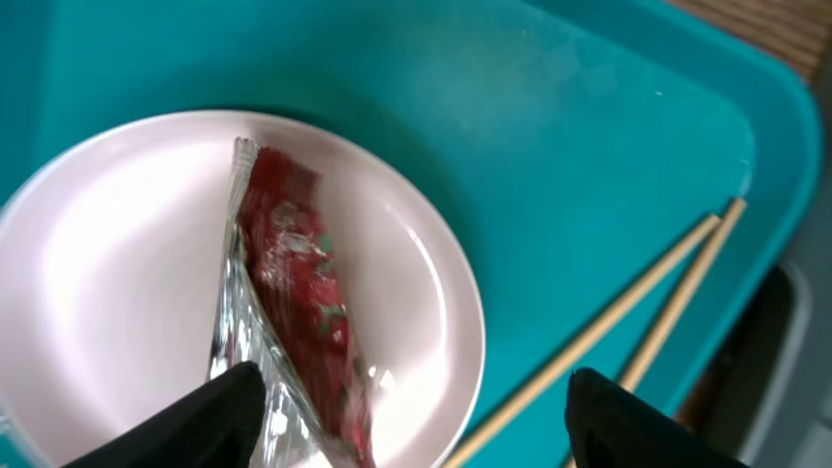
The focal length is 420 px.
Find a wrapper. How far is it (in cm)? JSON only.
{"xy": [281, 329], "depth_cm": 13.4}
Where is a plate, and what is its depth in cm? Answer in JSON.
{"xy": [113, 219], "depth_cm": 15.3}
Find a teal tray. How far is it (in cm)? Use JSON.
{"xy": [579, 118], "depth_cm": 16.6}
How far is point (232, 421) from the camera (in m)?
0.080
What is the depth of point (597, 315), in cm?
19.3
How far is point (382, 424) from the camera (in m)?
0.193
